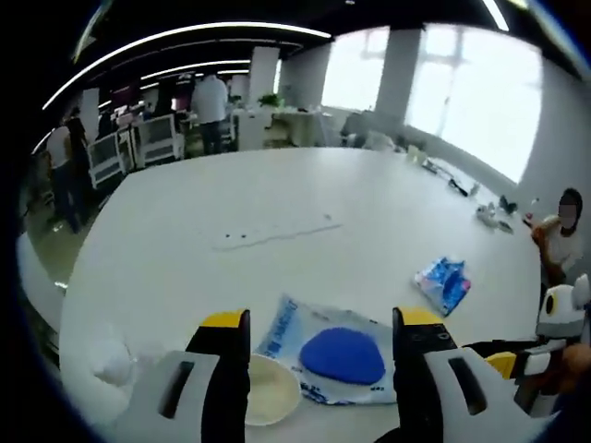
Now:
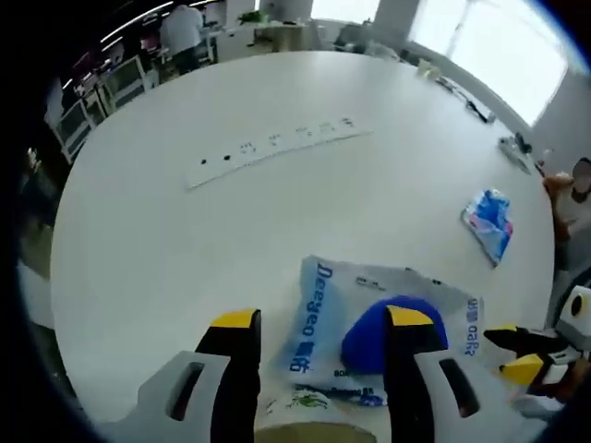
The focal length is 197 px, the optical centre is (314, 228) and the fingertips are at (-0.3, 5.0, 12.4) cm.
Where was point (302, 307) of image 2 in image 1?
[272, 327]
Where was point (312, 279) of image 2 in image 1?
[283, 309]
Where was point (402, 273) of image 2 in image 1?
[345, 313]
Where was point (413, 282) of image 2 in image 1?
[354, 320]
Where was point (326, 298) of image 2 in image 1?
[290, 323]
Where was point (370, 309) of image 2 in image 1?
[320, 333]
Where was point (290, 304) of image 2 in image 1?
[262, 327]
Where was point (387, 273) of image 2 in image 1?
[335, 312]
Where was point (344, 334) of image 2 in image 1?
[300, 349]
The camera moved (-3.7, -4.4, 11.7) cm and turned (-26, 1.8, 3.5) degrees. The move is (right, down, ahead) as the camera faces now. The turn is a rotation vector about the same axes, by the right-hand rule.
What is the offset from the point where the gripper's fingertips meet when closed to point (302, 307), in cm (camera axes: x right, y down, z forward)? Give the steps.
Match in image 1: (272, 327)
Lens distortion: too large to triangulate
Depth by eye ≈ 13.3 cm
Right of the camera ≈ -0.9 cm
Down from the camera ≈ 5.7 cm
From the fingertips = (right, down, depth) - fingertips = (-0.9, 5.7, 13.3) - (-0.3, 5.0, 12.4) = (-0.6, 0.7, 0.9) cm
Between the fingers? maybe
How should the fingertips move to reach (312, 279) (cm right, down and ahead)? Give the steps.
Match in image 1: (283, 309)
Lens distortion: too large to triangulate
Depth by eye ≈ 14.4 cm
Right of the camera = (x - centre x) · depth / focal length = (312 - 314) · 14.4 / 197 = -0.1 cm
Down from the camera = (y - centre y) · depth / focal length = (279 - 228) · 14.4 / 197 = 3.7 cm
From the fingertips = (right, down, depth) - fingertips = (-0.1, 3.7, 14.4) - (-0.3, 5.0, 12.4) = (0.2, -1.3, 2.0) cm
Between the fingers? no
